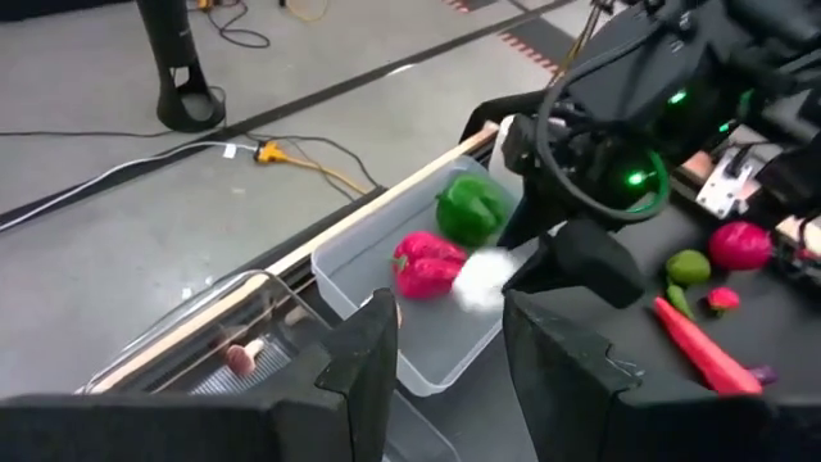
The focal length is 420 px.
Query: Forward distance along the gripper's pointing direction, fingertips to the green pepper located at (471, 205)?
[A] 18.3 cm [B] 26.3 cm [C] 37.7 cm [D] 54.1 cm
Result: [C]
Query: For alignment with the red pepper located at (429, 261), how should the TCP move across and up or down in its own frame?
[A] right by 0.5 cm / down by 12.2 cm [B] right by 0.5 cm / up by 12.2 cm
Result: [A]
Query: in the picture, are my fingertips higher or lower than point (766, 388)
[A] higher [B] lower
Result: [A]
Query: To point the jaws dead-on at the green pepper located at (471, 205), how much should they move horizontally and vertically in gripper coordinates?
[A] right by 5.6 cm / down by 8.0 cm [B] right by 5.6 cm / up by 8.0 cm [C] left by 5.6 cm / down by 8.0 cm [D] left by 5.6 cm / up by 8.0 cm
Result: [A]
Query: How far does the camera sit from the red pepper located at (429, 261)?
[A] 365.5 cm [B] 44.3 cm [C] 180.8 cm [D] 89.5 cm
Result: [B]
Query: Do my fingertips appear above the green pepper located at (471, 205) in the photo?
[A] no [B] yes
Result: [A]
